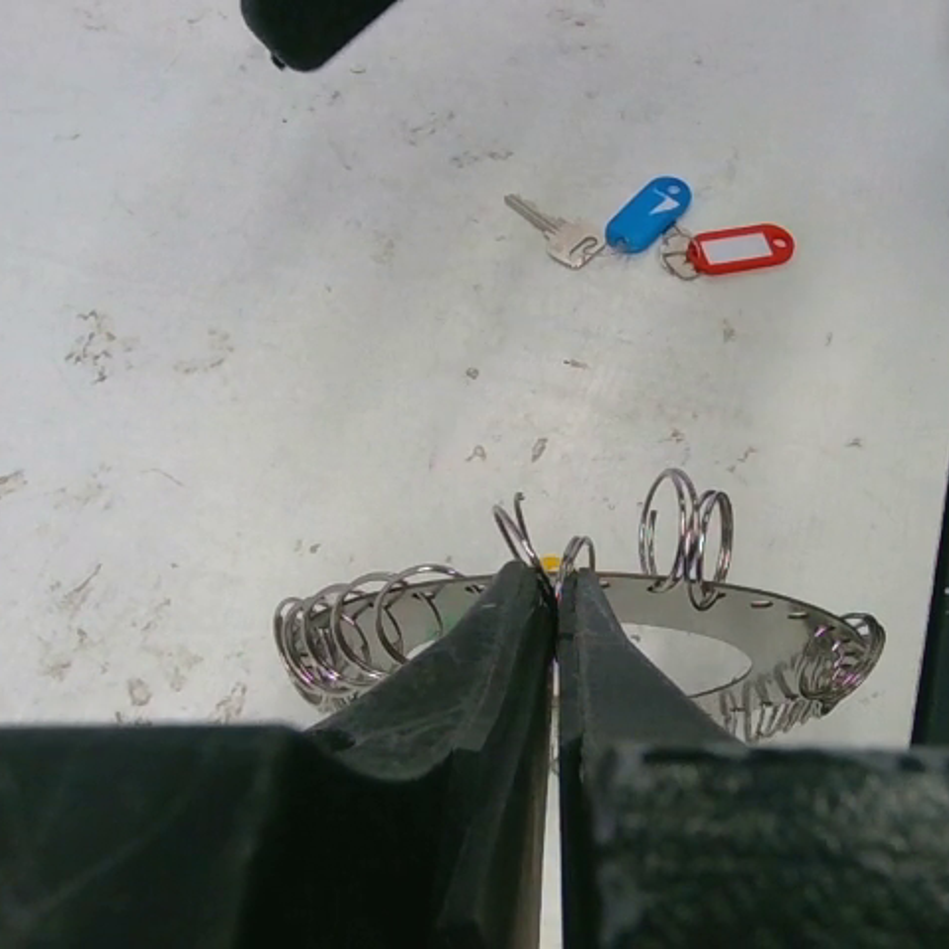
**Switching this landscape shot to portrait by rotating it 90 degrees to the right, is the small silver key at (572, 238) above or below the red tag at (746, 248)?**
above

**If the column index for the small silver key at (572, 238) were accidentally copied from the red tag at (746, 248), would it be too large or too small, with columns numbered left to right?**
too large

